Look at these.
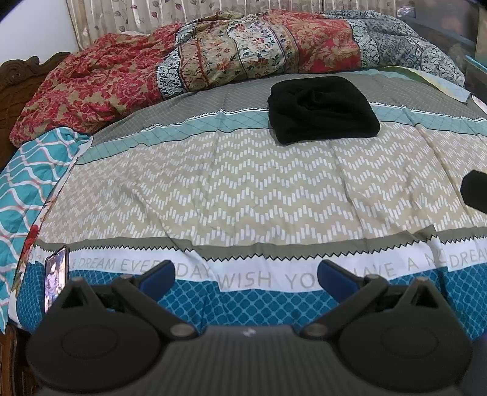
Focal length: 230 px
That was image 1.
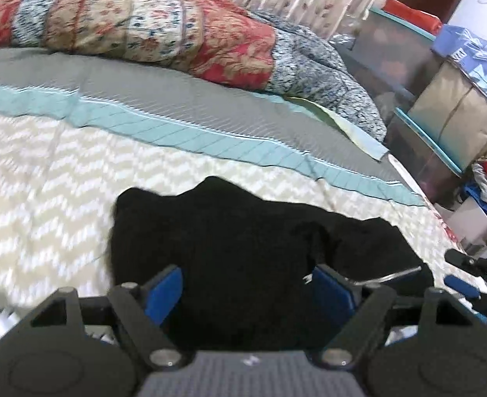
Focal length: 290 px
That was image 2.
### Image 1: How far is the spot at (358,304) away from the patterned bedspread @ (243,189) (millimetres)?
273

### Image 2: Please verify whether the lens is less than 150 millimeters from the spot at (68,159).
No

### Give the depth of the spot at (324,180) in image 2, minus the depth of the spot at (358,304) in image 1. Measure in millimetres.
442

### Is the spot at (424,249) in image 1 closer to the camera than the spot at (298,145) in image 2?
Yes

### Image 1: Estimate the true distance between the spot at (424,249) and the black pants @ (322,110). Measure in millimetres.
280

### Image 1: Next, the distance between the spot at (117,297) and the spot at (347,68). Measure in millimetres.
770

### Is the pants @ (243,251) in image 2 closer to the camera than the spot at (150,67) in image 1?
Yes

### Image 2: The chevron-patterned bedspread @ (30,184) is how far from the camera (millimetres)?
235

